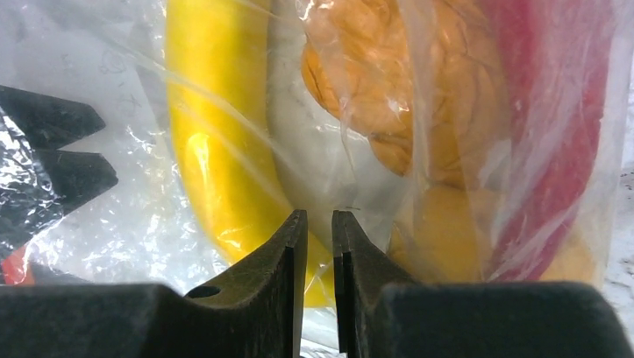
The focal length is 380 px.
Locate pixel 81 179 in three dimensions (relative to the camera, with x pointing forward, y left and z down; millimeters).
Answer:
(138, 83, 0)

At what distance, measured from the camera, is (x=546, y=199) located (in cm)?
11.0

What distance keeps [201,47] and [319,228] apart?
8.2 cm

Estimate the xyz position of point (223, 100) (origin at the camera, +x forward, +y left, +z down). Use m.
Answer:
(0.143, 0.035, -0.029)

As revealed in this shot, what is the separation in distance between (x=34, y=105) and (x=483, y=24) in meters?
0.164

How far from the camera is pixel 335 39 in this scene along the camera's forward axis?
0.118 metres

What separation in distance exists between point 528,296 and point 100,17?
20.0 centimetres

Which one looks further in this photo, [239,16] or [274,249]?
[239,16]

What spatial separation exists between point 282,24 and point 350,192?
6.6 centimetres

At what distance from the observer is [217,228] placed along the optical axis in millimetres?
161

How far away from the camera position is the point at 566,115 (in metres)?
0.101

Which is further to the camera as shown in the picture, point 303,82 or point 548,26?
point 303,82

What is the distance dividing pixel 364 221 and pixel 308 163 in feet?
0.104

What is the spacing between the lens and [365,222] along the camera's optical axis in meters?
0.148

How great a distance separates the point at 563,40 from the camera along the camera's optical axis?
0.094 metres

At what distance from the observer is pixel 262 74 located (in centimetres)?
14.2

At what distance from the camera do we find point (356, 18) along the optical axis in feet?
0.365

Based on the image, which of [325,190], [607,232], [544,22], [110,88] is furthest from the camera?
[110,88]

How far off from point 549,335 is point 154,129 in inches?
7.71

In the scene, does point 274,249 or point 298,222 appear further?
point 298,222

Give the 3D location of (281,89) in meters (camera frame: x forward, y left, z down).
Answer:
(0.143, 0.013, -0.033)

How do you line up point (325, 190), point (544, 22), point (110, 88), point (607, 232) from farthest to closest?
point (110, 88) → point (325, 190) → point (607, 232) → point (544, 22)

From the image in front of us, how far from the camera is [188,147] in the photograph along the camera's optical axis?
151 millimetres
